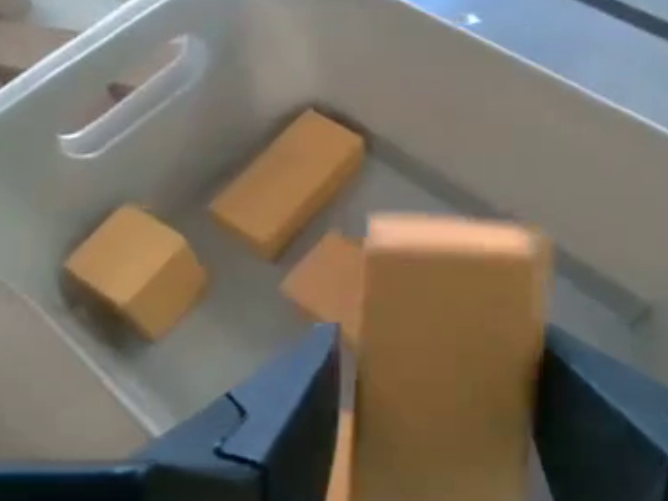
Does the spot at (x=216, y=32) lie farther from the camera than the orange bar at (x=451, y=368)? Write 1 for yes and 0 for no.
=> 1
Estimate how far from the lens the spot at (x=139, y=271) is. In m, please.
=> 0.192
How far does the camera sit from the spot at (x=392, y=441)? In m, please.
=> 0.091
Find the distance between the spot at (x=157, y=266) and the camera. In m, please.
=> 0.193
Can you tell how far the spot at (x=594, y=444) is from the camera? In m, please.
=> 0.074
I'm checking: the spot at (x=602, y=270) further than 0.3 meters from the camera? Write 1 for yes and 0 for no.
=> 0
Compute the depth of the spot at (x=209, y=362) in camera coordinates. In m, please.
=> 0.209
